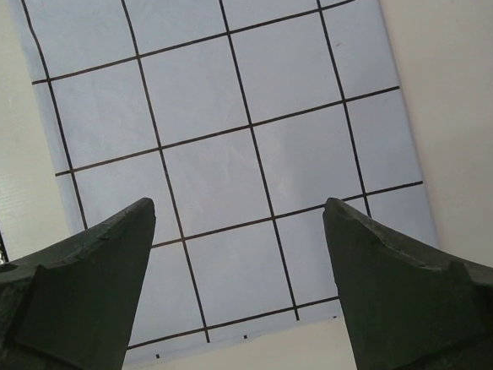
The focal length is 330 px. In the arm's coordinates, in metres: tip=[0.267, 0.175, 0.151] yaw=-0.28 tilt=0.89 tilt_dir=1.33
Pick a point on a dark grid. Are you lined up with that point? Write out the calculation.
Dark grid: pixel (47, 80)
Where the gripper would land if it went straight down: (247, 184)
Error right in the picture ≈ -0.178 m
Error up in the picture ≈ 0.094 m
Picture right, in the arm's axes = (cos(yaw), sin(yaw)) = (cos(-0.28), sin(-0.28)) = (0.961, -0.276)
Picture up, in the arm's axes = (-sin(yaw), cos(yaw)) = (0.276, 0.961)
Move = error right · picture right + error up · picture up = -0.178 · (0.961, -0.276) + 0.094 · (0.276, 0.961) = (-0.145, 0.139) m
New position = tip + move = (0.267, 0.175) + (-0.145, 0.139) = (0.122, 0.314) m
Length of the move = √((-0.145)² + 0.139²) = 0.201 m
Lined up (within 0.02 m)? 0.201 ≥ 0.02, so no
